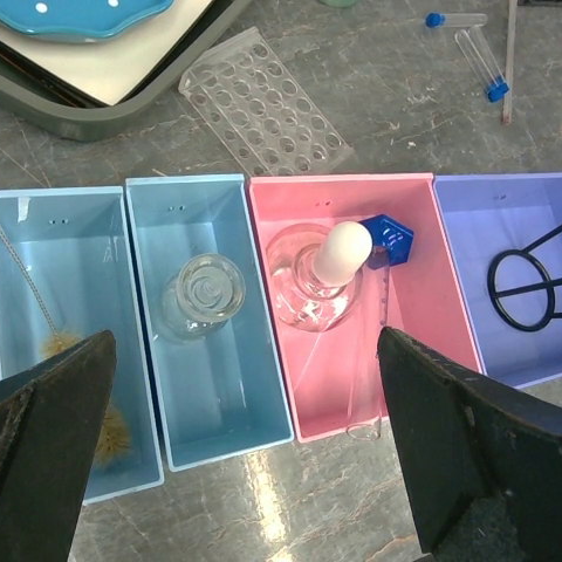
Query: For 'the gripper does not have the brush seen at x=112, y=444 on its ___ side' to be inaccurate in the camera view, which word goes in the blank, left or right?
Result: left
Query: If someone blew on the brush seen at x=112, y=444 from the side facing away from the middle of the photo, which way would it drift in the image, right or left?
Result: right
